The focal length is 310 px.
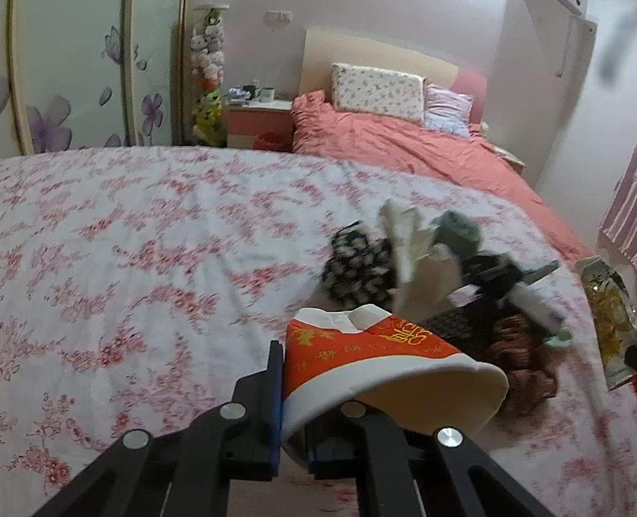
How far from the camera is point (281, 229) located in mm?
300

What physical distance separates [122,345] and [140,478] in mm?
159

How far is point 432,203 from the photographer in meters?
0.412

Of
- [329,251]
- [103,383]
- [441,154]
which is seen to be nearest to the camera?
[103,383]

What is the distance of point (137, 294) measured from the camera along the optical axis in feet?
0.677

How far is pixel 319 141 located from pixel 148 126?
101.1 cm

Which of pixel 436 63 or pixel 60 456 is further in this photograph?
pixel 436 63

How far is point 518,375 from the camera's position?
16.3cm

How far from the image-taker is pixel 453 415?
0.340 feet

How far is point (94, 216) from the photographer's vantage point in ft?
0.888

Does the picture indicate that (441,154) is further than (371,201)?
Yes

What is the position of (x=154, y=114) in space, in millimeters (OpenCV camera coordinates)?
(-962, -886, 1546)

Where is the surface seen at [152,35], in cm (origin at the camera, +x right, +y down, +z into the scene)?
(-87.6, -126.7, 121.9)

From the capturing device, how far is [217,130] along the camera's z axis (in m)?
1.968

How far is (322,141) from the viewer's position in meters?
1.337

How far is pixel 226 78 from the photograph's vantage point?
75.27 inches

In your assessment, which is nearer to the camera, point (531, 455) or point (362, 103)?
point (531, 455)

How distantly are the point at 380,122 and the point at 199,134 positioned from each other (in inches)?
48.62

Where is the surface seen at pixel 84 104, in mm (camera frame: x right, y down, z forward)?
(-894, -627, 855)

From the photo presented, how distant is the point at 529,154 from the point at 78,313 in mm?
3381

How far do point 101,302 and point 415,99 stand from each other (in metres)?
2.239

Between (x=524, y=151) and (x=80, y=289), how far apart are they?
10.848 ft

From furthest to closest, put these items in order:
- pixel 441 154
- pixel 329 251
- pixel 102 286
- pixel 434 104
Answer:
pixel 434 104
pixel 441 154
pixel 329 251
pixel 102 286
